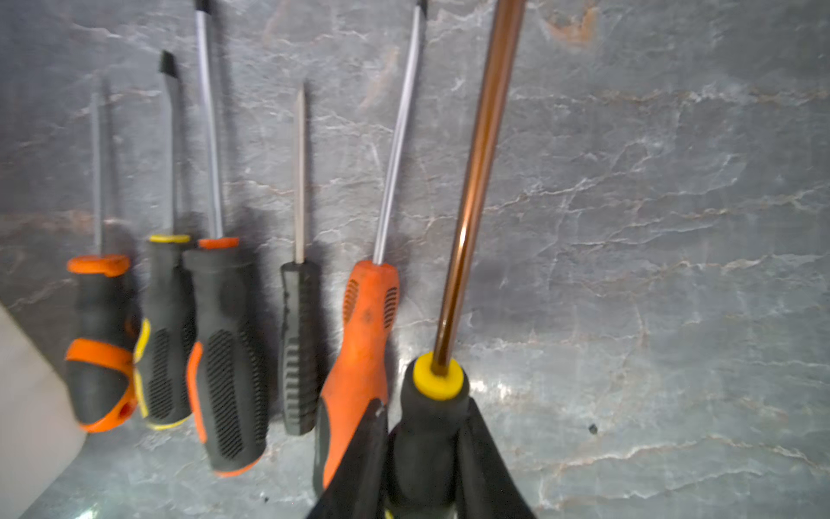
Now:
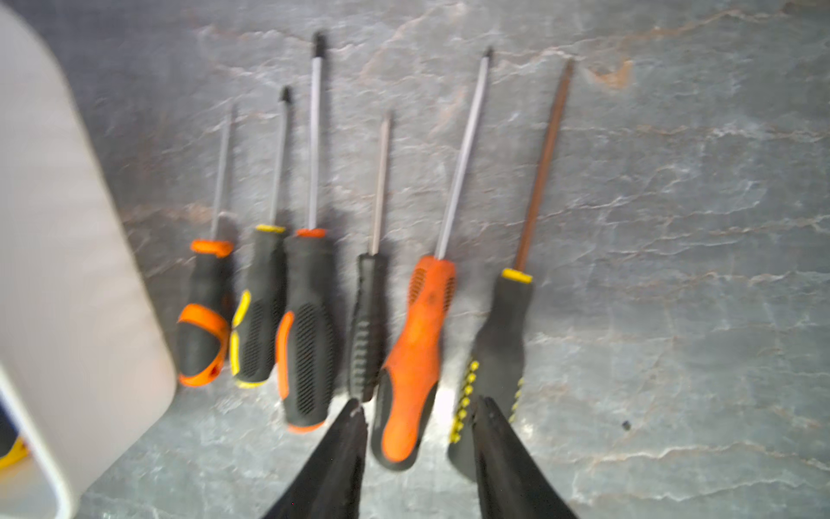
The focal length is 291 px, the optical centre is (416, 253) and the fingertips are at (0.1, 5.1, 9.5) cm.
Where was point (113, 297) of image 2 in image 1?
out of view
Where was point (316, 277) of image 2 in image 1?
[228, 297]
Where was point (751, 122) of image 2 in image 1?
[733, 83]
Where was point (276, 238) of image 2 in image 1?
[176, 251]
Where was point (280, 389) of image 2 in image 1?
[198, 432]
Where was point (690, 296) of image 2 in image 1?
[660, 289]
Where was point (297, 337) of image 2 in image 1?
[209, 373]
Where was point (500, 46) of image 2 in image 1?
out of view
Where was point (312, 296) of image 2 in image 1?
[226, 322]
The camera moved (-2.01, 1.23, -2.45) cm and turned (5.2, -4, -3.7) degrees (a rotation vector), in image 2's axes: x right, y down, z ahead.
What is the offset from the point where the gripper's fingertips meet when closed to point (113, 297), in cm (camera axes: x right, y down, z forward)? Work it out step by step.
Same point in image 1: out of view, so can't triangulate
Estimated depth ≈ 16.8 cm
Right of the camera = (x - centre x) * depth / focal length = (113 - 416) * 16.8 / 291 = -17.5 cm
Down from the camera = (y - centre y) * depth / focal length = (297 - 253) * 16.8 / 291 = 2.5 cm
From the fingertips = (right, down, depth) - fingertips = (-17.5, 2.5, 16.8) - (0.1, 5.1, 9.5) = (-17.6, -2.6, 7.3) cm
Between the fingers? no
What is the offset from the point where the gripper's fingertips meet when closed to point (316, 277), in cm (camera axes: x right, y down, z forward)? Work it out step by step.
Same point in image 1: (228, 297)
Lens distortion: small
Corrected for the turn = (228, 297) rotated by (-5.2, 4, 3.7) degrees = (250, 311)
Shift in x = 250 - 316 = -66 px
Pixels from centre = 250 - 416 = -166 px
Depth = (focal length * move right - pixels from centre * move ahead) / shift = (291 * (-2.01) - (-166) * (-2.45)) / (-66) = (-584.91 - 406.7) / (-66) = -991.61 / (-66) = 15.0 cm
Right of the camera = (x - centre x) * depth / focal length = (316 - 416) * 15.0 / 291 = -5.2 cm
Down from the camera = (y - centre y) * depth / focal length = (277 - 253) * 15.0 / 291 = 1.2 cm
From the fingertips = (right, down, depth) - fingertips = (-5.2, 1.2, 15.0) - (0.1, 5.1, 9.5) = (-5.3, -3.9, 5.5) cm
Between the fingers? no
